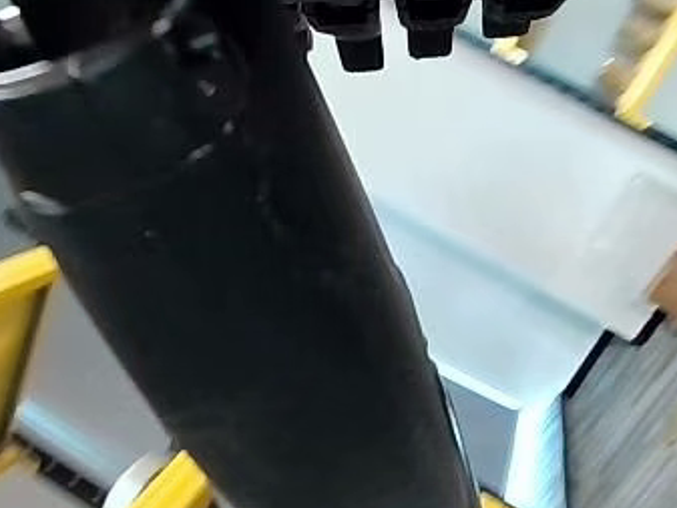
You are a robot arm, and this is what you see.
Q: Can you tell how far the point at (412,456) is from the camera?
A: Somewhere near 75 mm.
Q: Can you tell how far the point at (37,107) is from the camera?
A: Somewhere near 51 mm.
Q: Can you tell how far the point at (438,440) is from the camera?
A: Somewhere near 76 mm.
